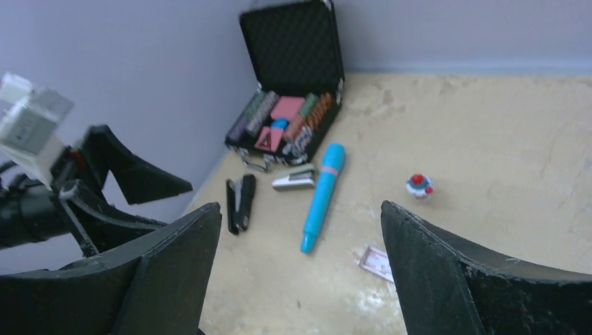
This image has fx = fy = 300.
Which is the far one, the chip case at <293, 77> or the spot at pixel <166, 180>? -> chip case at <293, 77>
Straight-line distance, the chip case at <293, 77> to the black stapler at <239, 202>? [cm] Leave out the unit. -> 36.6
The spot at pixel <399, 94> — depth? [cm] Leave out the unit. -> 68.9
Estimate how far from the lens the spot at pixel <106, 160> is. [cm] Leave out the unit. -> 32.9
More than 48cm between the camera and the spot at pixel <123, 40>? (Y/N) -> Y
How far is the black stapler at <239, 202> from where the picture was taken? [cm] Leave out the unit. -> 70.5
